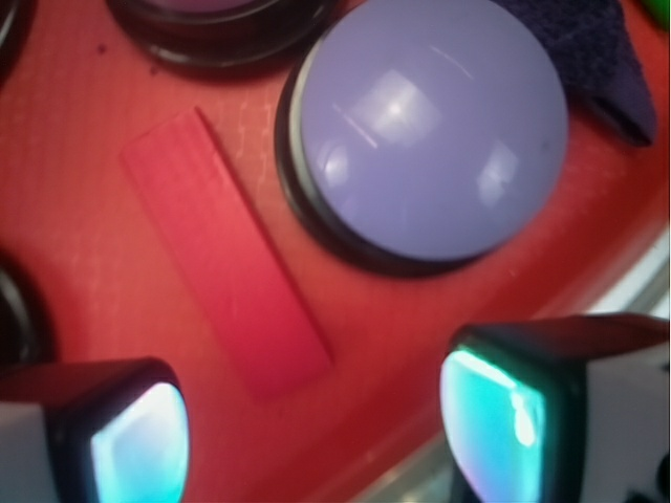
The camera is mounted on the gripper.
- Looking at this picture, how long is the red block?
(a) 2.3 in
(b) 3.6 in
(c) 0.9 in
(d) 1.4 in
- b
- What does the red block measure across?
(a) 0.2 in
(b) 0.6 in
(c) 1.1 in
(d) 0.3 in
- c
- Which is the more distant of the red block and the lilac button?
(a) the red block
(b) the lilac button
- a
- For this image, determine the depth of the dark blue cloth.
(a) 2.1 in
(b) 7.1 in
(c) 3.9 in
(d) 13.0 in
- c
